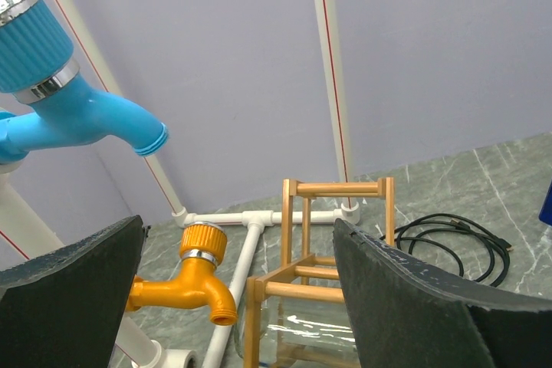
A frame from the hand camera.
The lateral shift required before the jaws line up with the orange tap at (195, 290) is 4 centimetres to the left.
Measured from the fingertips, the blue tap at (6, 36) is 11 centimetres away.
